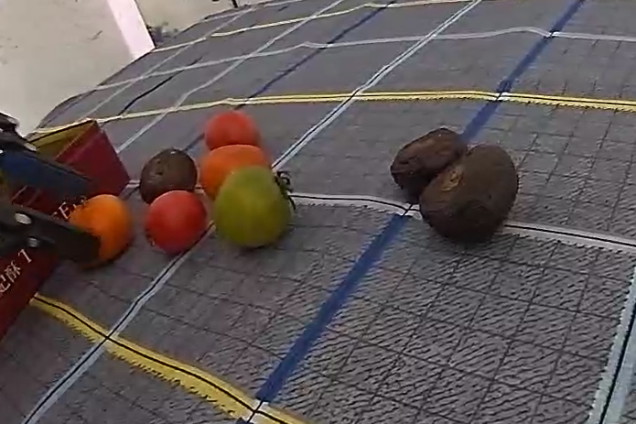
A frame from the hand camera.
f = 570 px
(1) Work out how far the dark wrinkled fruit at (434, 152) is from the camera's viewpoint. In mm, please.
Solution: 231 mm
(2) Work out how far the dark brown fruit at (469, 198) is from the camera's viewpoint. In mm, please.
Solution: 201 mm
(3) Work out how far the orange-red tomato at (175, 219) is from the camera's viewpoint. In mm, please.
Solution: 254 mm
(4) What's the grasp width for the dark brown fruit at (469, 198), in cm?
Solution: 3.9 cm
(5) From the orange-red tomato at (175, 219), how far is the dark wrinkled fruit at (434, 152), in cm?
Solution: 12.7 cm
